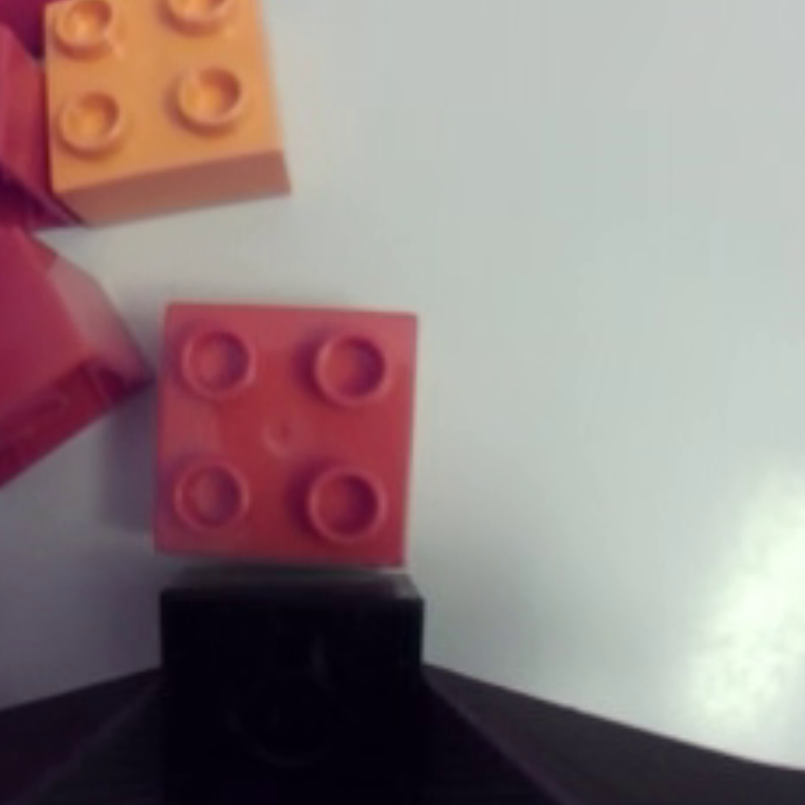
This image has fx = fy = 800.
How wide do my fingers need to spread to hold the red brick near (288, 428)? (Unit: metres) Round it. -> 0.03 m, roughly.
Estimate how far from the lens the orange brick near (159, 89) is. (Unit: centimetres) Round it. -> It's 10 cm away.
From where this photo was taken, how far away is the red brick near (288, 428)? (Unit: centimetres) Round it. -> It's about 10 cm away.
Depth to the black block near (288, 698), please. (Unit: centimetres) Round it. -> The black block near (288, 698) sits about 9 cm away.
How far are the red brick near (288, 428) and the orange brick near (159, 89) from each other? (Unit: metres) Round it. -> Around 0.05 m.
